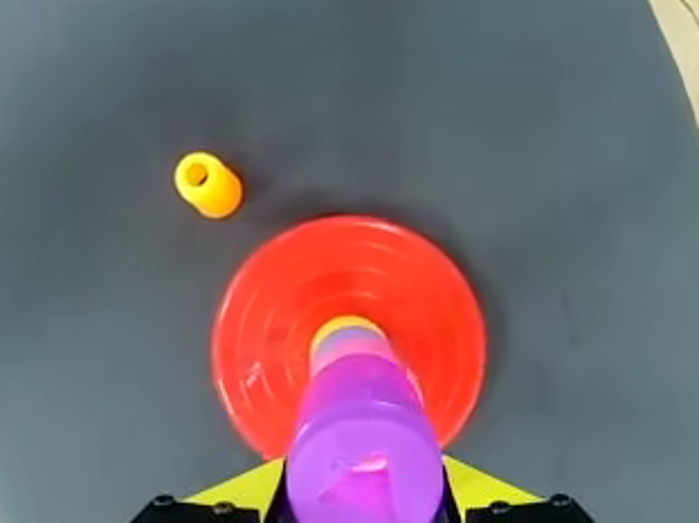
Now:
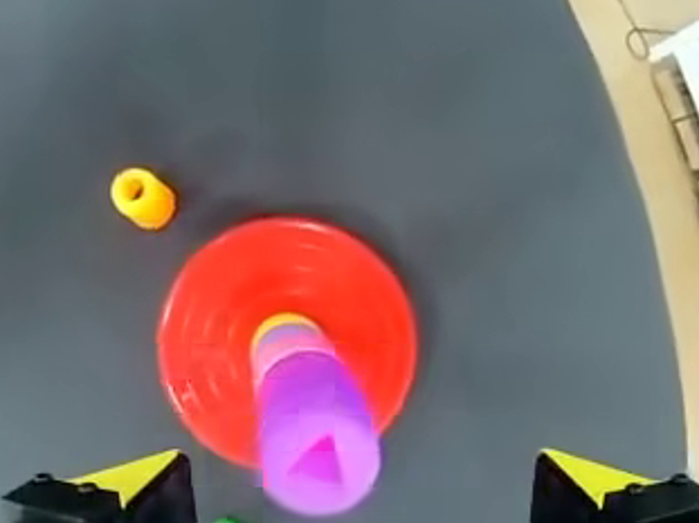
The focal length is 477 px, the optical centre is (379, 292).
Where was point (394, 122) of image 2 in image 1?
[474, 124]
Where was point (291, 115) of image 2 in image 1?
[367, 110]
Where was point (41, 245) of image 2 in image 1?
[98, 228]
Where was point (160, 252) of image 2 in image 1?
[223, 243]
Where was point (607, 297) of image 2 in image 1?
[683, 322]
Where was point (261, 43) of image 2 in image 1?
[338, 35]
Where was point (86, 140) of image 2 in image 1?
[152, 124]
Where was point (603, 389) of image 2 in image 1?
[671, 419]
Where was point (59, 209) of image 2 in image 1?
[120, 192]
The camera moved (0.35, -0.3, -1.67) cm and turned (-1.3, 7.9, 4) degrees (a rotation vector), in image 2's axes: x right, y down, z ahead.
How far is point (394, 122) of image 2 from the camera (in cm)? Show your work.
Match in image 1: (474, 124)
Lens distortion: too large to triangulate
Depth by eye ≈ 33.4 cm
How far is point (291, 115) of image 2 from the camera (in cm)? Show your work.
Match in image 1: (367, 110)
Lens distortion: too large to triangulate
Depth by eye ≈ 31.7 cm
